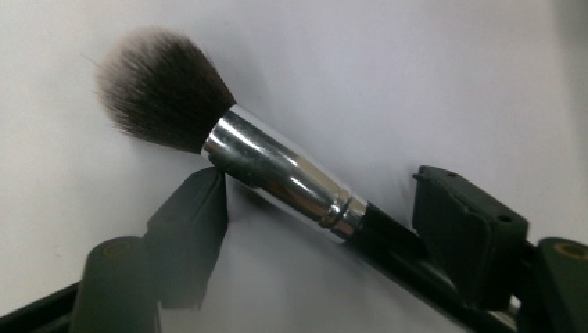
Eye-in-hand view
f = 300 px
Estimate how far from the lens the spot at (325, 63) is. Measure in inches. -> 4.0 inches
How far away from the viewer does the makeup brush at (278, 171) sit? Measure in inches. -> 3.5 inches
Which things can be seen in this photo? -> A brush and two gripper fingers
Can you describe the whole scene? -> A makeup brush with dark, pale-tipped bristles, a shiny silver collar and a black handle lies diagonally on a plain, pale surface. Two dark gripper fingers reach in from the lower left and lower right.
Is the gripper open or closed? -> The gripper is open, with its two fingers spread apart.
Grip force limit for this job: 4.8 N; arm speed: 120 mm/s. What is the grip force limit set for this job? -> 4.8 N
